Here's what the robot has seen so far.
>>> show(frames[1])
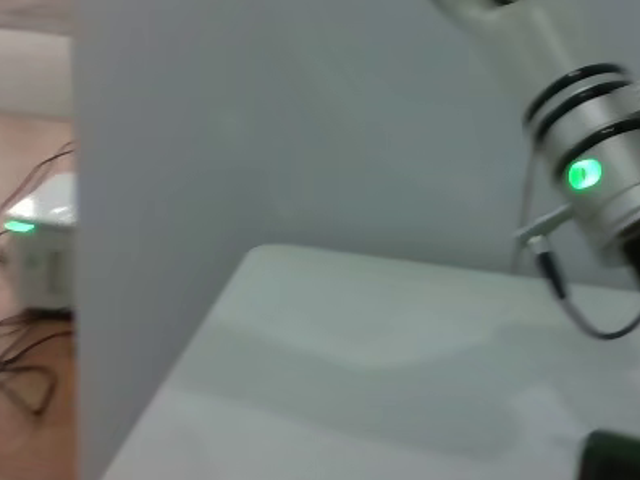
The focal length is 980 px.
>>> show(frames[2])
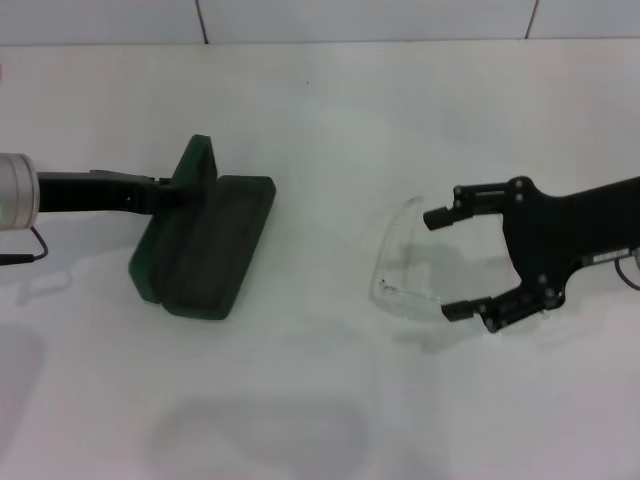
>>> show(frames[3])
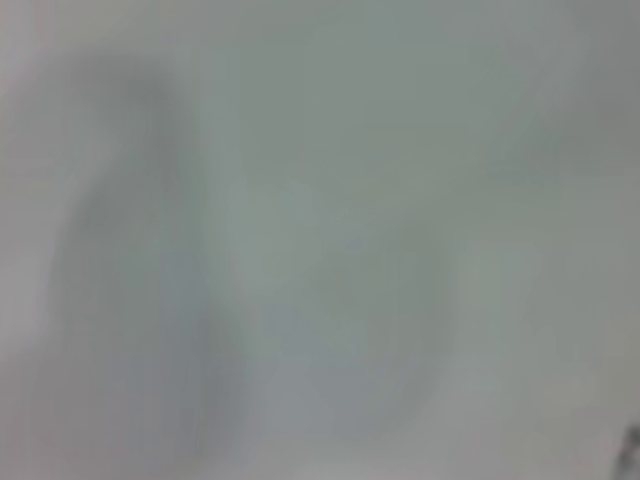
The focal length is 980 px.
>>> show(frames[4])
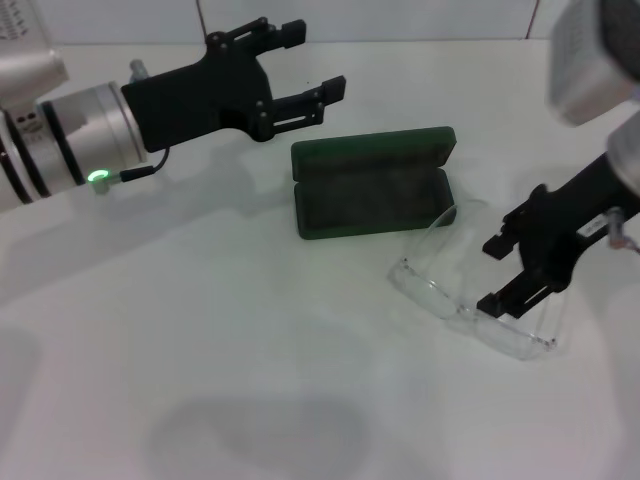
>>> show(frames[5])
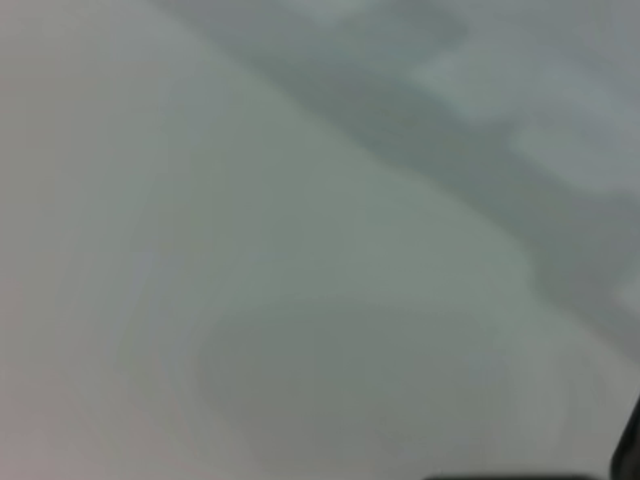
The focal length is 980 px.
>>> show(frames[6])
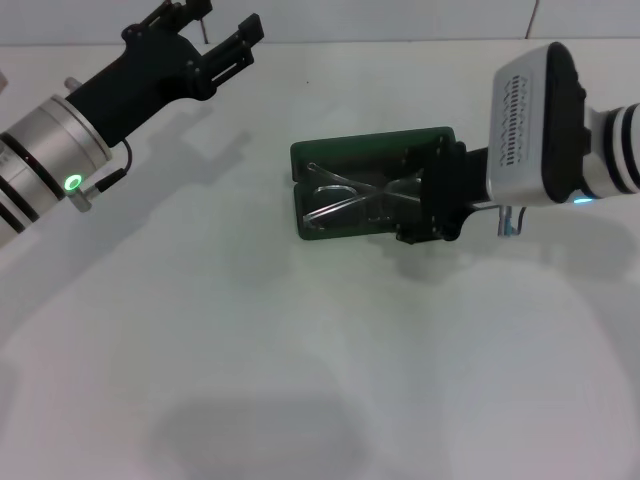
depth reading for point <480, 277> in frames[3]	12.6 inches
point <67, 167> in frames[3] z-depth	14.7 inches
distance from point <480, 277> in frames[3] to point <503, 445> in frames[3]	2.2 inches
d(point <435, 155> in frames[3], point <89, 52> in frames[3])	5.9 inches
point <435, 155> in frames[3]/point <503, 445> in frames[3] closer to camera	point <503, 445> in frames[3]
